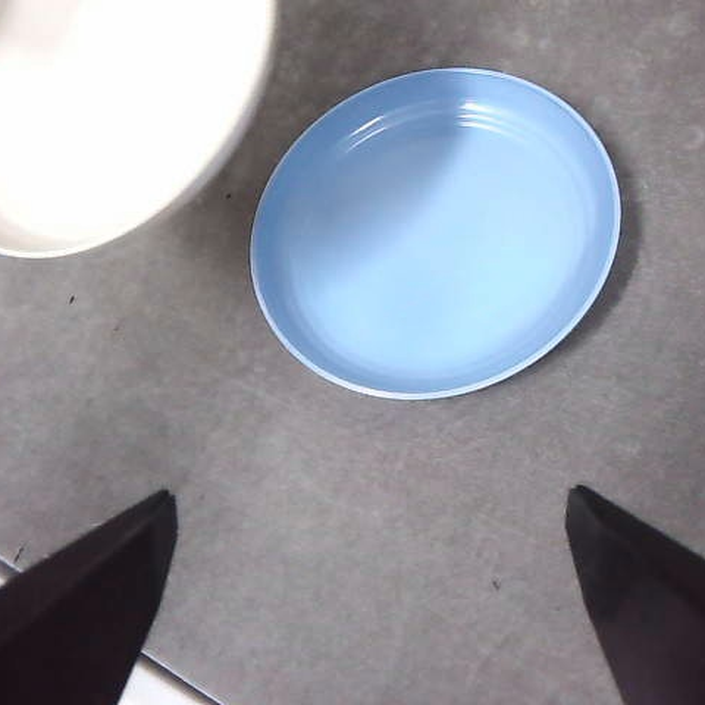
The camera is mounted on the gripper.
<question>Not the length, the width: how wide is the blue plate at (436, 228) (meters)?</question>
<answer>0.198</answer>
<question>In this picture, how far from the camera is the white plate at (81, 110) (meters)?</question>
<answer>0.352</answer>
